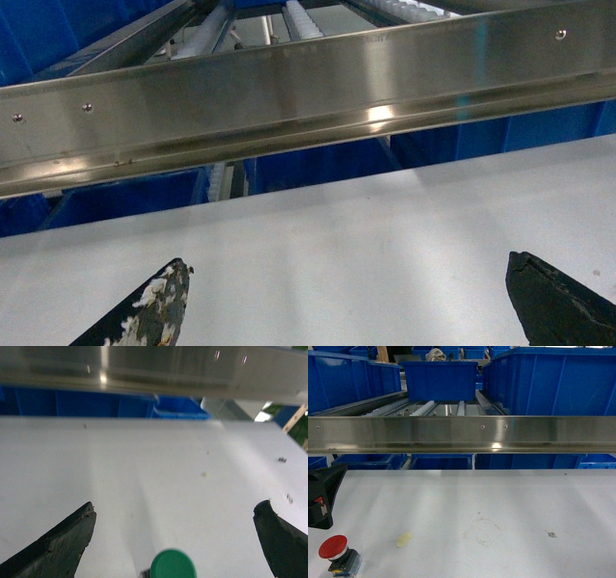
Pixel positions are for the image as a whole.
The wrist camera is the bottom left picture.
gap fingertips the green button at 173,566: 0.090 meters.
